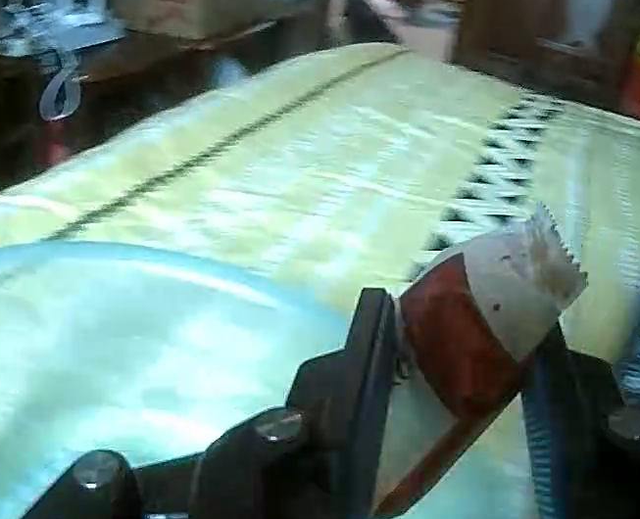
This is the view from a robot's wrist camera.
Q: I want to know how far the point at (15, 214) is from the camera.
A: The camera is 58 centimeters from the point at (15, 214).
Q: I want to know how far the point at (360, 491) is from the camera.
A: The camera is 8 centimeters from the point at (360, 491).
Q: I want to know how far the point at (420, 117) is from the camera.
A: The camera is 101 centimeters from the point at (420, 117).
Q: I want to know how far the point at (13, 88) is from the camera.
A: The camera is 126 centimeters from the point at (13, 88).
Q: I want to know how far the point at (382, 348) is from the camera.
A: The camera is 10 centimeters from the point at (382, 348).
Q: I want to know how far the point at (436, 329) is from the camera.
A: The camera is 10 centimeters from the point at (436, 329).
